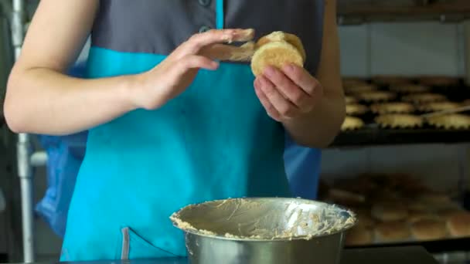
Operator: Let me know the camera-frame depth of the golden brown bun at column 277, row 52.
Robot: about 1.29 m
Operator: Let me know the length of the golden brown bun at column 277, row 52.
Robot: about 0.07 m
